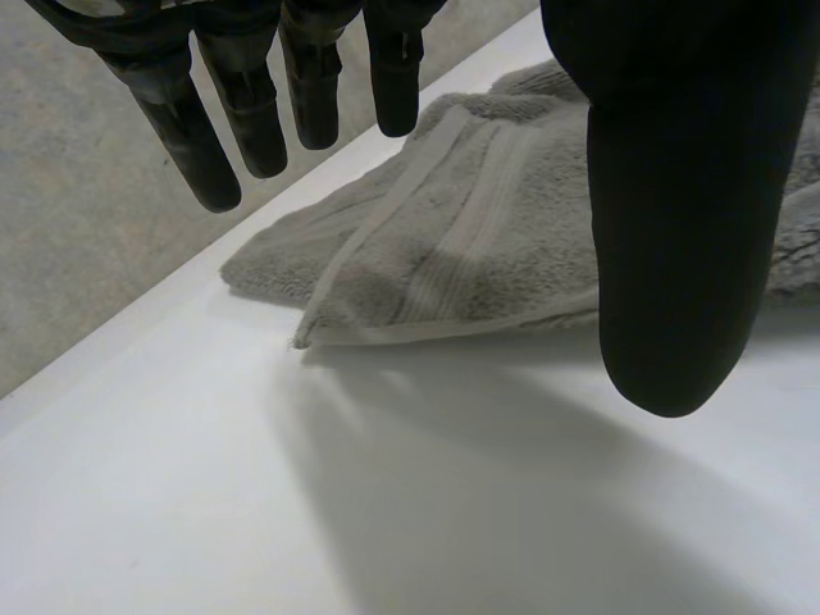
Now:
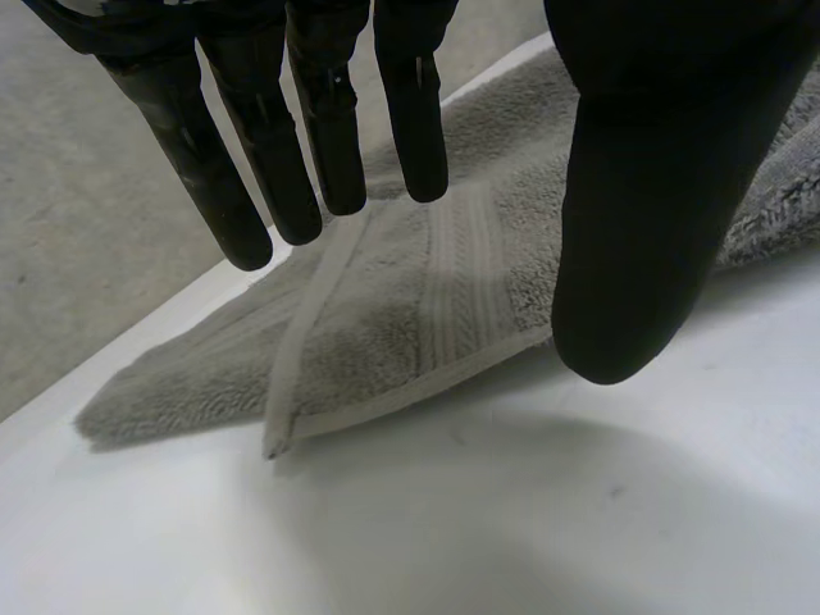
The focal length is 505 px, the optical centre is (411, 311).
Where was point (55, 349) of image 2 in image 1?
[192, 227]
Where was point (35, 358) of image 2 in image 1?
[176, 234]
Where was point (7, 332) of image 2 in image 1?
[154, 209]
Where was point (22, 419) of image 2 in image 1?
[171, 285]
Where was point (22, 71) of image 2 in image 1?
out of view
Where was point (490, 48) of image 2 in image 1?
out of view
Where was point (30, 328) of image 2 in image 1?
[172, 207]
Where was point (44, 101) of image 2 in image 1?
out of view
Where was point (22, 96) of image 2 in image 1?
out of view
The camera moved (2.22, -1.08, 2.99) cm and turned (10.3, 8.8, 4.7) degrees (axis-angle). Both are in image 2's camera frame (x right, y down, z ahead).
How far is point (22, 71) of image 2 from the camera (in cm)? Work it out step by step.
In image 1: out of view, so can't triangulate
Depth: about 48.7 cm
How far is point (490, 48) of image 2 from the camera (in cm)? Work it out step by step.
In image 1: out of view, so can't triangulate
Depth: about 87.0 cm
